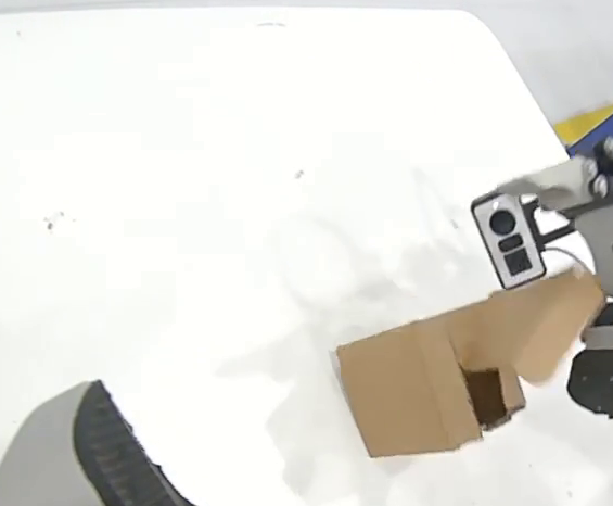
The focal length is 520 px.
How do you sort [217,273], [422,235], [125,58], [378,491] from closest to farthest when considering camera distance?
[378,491]
[217,273]
[125,58]
[422,235]

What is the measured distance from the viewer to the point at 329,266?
0.406 meters

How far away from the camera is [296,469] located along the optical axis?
31.3 cm

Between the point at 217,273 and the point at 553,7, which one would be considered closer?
the point at 217,273

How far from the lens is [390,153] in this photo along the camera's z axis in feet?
1.652

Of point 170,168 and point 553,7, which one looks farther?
point 553,7

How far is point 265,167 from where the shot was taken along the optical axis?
1.392 ft

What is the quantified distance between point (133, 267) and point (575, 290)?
255 millimetres

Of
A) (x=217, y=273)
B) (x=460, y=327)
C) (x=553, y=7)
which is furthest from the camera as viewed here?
(x=553, y=7)

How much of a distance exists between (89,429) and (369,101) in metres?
0.472

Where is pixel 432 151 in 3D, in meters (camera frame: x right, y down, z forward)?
(0.124, -0.101, 0.539)

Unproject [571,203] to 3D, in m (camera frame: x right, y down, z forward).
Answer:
(0.133, -0.029, 0.257)

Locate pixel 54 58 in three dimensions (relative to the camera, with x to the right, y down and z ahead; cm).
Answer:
(-15.0, -11.5, 38.7)

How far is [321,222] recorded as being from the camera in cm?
42.4

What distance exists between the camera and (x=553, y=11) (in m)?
2.780

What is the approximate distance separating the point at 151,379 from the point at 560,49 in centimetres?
289.3

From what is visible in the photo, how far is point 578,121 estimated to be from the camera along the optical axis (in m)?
2.388

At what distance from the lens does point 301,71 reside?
49.7cm

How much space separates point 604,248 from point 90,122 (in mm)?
315

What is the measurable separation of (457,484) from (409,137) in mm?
331

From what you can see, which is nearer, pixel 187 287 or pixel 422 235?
pixel 187 287

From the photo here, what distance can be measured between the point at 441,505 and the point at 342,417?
100 mm

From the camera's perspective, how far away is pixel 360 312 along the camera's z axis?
15.68 inches
